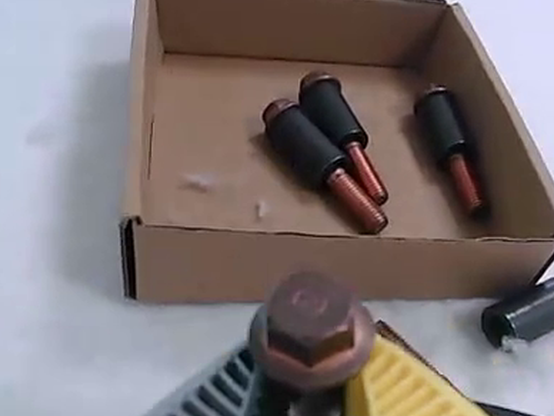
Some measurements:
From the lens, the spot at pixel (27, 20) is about 32 centimeters away.
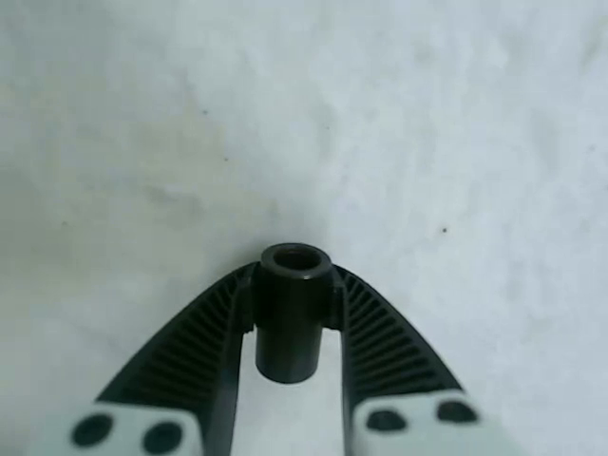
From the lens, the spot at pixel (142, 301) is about 13 centimeters away.
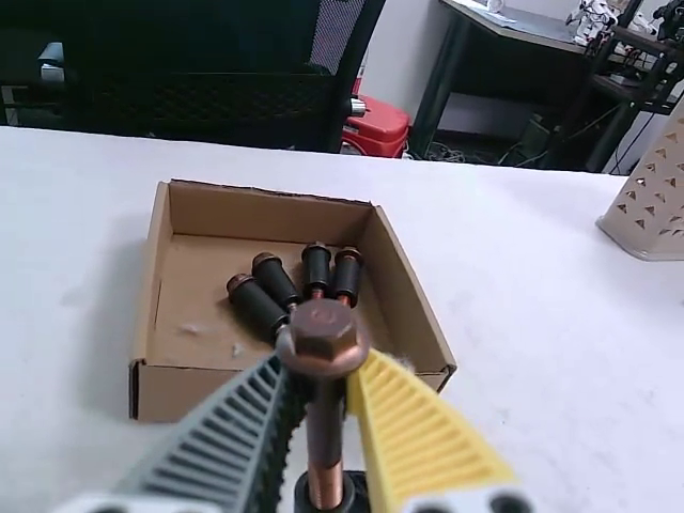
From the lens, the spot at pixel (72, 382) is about 24 centimeters away.
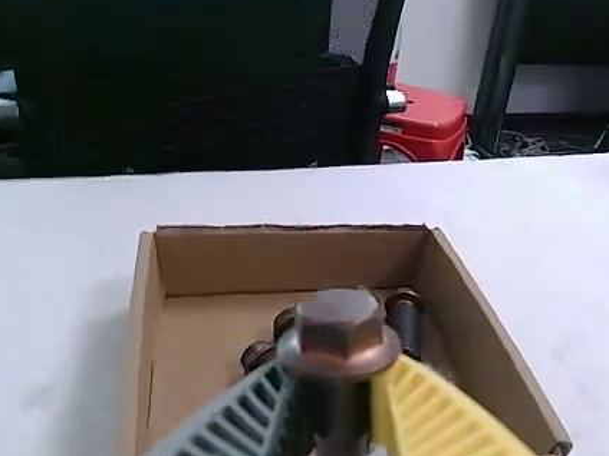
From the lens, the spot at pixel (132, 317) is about 28 centimeters away.
